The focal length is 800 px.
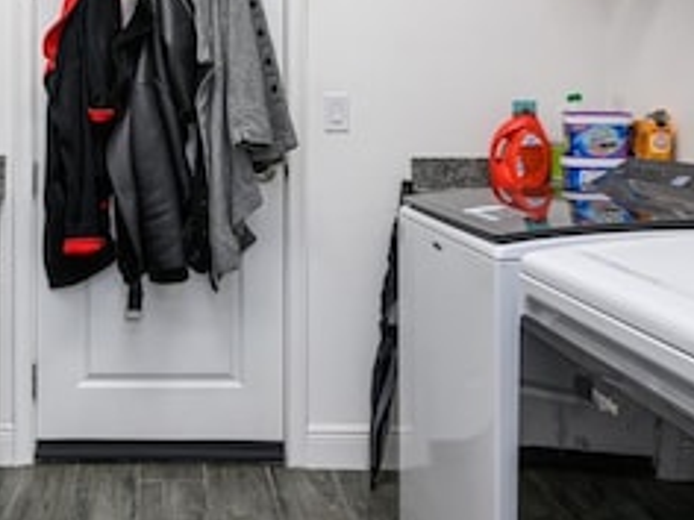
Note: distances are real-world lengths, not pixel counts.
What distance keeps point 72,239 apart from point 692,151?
1654 mm

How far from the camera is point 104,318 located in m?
2.42

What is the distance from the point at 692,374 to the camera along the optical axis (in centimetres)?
108

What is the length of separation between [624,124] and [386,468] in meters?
1.20

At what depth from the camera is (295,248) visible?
8.25 ft

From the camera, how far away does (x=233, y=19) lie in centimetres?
222

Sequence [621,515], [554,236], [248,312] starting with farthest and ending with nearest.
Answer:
[248,312], [554,236], [621,515]

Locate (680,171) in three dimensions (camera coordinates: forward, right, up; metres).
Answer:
(2.00, 0.69, 0.22)

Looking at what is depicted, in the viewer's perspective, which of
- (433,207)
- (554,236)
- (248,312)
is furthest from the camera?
(248,312)

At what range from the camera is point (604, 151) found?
2385 mm

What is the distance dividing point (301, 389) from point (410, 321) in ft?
2.08

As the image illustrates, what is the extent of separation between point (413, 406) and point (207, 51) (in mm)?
1070

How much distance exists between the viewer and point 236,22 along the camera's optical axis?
2.22 meters

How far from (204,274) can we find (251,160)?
0.39m

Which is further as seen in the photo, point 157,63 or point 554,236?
point 157,63

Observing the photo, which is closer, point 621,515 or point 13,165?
point 621,515

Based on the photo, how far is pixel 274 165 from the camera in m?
2.38

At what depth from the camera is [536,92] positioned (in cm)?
263

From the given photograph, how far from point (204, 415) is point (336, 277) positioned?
1.92 feet

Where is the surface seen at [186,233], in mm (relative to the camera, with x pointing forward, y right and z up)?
(2282, -467, 76)

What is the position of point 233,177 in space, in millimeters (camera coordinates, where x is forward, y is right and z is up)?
(2280, -332, 236)

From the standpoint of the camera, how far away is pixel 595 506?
1335 mm

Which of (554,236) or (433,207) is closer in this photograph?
(554,236)
